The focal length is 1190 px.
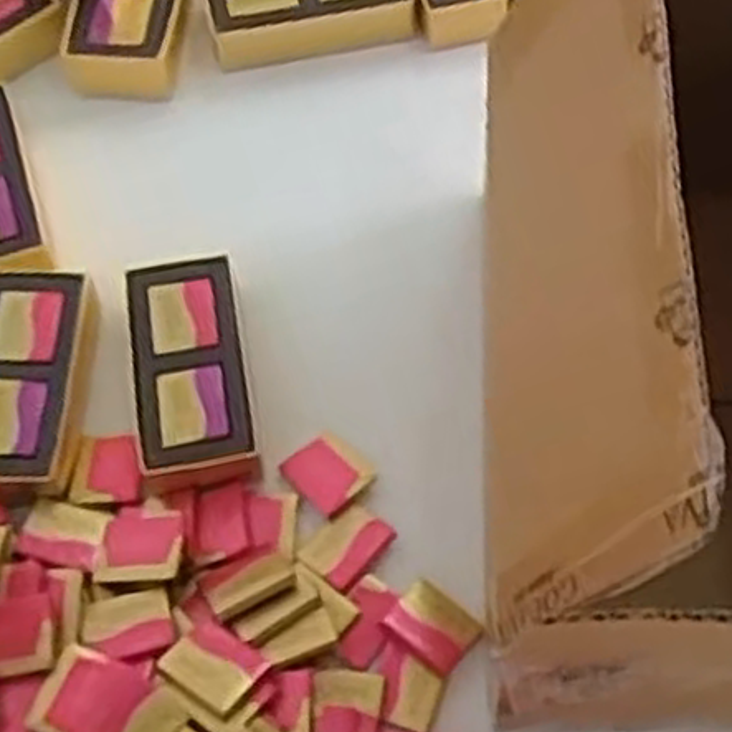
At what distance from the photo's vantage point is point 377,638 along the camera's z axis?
1.756 ft

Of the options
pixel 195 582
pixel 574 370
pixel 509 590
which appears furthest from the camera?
pixel 195 582

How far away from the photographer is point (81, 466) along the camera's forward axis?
0.577 metres

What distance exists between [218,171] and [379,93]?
0.109 m

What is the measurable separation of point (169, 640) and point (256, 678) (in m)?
0.045

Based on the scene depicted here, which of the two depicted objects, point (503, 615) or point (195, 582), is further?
point (195, 582)

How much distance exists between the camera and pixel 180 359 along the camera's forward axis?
58.4cm

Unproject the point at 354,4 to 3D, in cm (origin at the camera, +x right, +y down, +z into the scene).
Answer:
(-0.6, -20.4, 69.4)

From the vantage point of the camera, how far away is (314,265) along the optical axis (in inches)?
25.33

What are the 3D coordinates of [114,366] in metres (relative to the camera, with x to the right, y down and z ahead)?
(-0.124, 0.001, 0.599)

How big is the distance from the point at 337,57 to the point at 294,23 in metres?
0.033

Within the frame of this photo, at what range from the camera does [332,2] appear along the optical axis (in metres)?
0.691

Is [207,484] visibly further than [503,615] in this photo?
Yes

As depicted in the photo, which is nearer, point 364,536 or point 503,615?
point 503,615

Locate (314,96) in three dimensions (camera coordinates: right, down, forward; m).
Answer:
(-0.028, -0.153, 0.696)

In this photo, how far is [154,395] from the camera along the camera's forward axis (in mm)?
577

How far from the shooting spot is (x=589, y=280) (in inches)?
19.37

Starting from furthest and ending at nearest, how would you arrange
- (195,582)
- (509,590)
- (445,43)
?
(445,43)
(195,582)
(509,590)

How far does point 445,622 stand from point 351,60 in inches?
13.54

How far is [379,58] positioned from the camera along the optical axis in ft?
2.326

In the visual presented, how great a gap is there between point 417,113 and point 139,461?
26.0cm

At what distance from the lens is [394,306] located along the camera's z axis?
0.663 m

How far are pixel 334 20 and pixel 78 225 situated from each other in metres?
0.193
